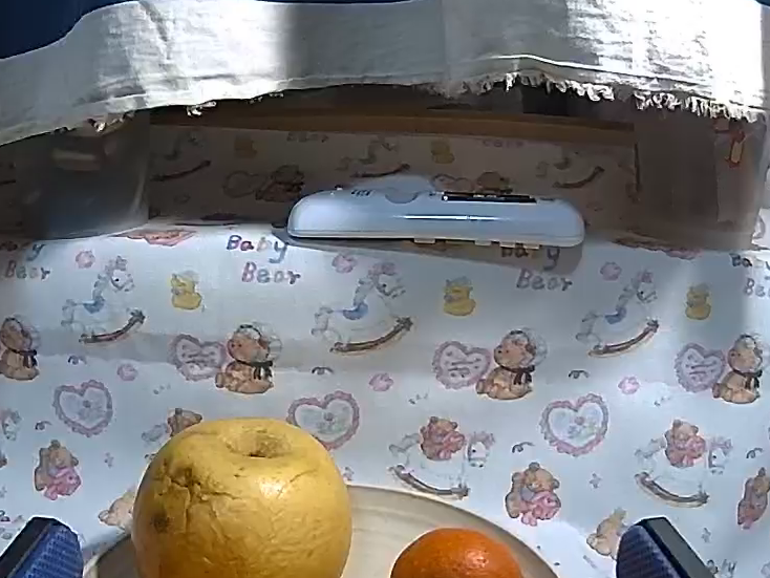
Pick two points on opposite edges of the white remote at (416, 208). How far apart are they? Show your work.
Physical span ≈ 13.6 cm
Edges: (292, 205), (580, 214)
Span in the image = √((580 - 292)² + (214 - 205)²) = 288 px
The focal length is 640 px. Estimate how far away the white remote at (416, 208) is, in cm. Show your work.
Distance = focal length × physical span / span in the image = 640 × 13.6 / 288 = 30.2 cm
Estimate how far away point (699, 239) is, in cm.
31.3
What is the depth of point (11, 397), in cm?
33.0
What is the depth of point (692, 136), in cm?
30.0
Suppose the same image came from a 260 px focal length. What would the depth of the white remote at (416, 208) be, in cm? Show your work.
Distance = focal length × physical span / span in the image = 260 × 13.6 / 288 = 12.3 cm
